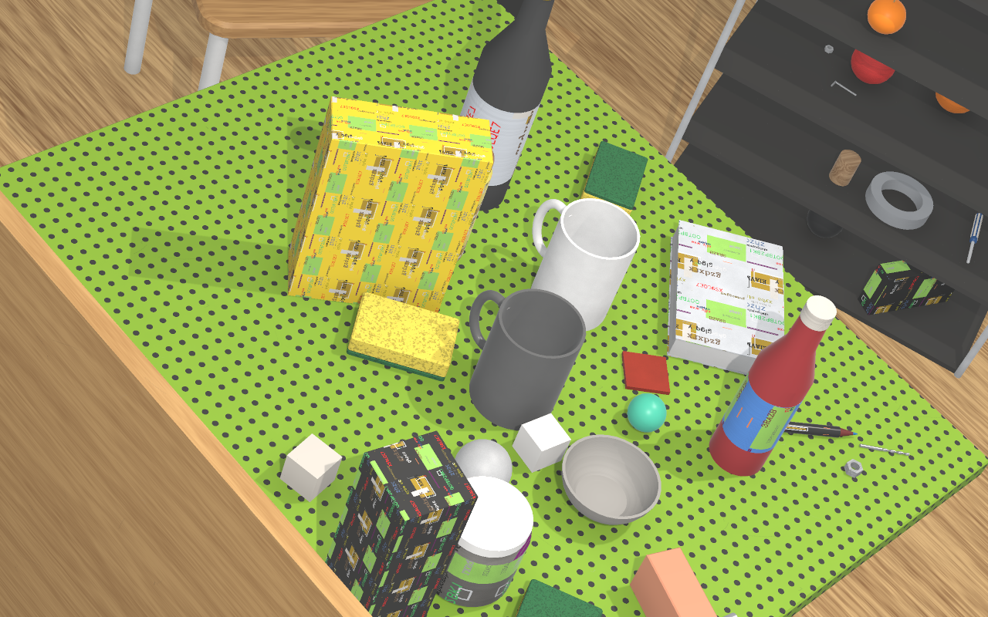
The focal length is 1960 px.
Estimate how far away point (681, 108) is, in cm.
367.2
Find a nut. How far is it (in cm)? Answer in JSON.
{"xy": [855, 466], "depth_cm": 204.0}
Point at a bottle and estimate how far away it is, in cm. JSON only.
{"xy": [771, 392], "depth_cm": 190.0}
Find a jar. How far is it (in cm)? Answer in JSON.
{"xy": [488, 544], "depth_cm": 173.5}
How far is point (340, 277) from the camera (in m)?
1.977
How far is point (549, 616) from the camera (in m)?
1.785
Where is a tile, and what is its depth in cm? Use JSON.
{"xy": [645, 372], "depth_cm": 204.7}
